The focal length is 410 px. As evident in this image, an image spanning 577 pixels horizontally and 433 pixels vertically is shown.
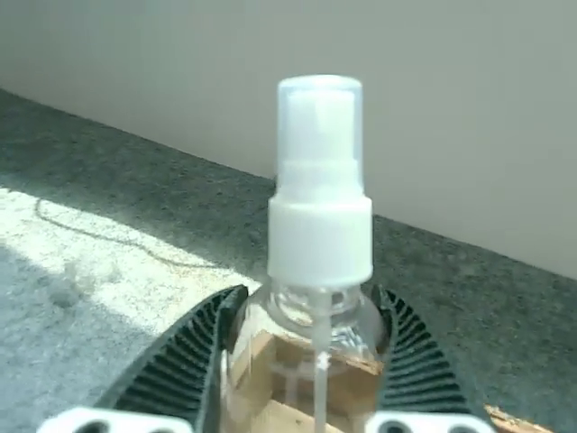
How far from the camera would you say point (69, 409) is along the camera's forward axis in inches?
6.71

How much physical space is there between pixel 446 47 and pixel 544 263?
15.6 centimetres

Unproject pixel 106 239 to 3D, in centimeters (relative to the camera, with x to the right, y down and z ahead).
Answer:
(-12.4, 1.5, 26.3)

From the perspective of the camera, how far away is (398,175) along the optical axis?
291mm

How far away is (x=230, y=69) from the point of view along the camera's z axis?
0.313 metres

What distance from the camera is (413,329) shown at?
0.098 metres

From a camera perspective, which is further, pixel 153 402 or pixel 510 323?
pixel 510 323

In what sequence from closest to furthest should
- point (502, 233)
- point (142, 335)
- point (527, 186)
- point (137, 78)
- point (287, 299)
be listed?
1. point (287, 299)
2. point (142, 335)
3. point (527, 186)
4. point (502, 233)
5. point (137, 78)

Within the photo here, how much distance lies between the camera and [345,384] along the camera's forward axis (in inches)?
3.50

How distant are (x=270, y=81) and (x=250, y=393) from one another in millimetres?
253

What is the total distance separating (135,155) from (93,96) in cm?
9.3

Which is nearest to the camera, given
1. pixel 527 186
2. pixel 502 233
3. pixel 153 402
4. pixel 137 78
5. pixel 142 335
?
pixel 153 402

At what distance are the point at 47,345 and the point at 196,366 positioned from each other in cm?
14.9

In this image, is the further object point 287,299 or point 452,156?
point 452,156

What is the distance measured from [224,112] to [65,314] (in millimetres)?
193

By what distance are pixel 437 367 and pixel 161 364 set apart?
0.191 feet

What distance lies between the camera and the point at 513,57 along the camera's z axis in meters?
0.226

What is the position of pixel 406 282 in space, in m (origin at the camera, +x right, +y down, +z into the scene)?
(0.067, 0.041, 0.252)

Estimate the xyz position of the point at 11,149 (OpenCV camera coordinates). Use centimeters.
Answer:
(-24.7, -5.8, 34.9)

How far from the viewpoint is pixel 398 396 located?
82 mm

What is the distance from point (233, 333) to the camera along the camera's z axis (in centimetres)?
10.1

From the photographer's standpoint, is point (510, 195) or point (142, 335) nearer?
point (142, 335)

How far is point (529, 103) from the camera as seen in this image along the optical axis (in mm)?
233
